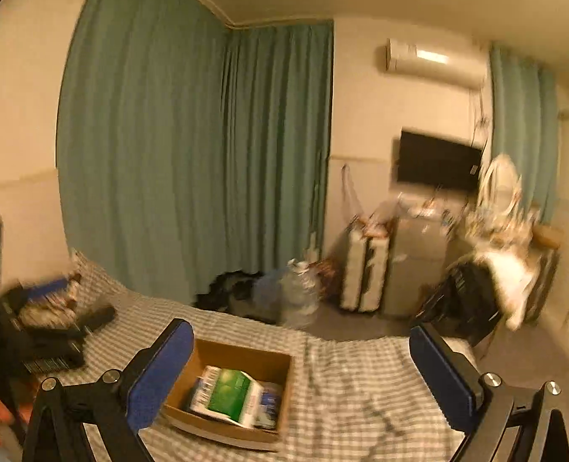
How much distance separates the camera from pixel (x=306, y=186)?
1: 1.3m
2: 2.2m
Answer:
2
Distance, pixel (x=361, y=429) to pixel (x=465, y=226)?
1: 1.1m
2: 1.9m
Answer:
2
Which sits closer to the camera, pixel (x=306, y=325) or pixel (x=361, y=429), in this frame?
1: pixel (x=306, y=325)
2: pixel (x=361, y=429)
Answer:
2
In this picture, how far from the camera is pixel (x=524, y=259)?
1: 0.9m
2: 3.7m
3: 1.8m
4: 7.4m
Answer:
1
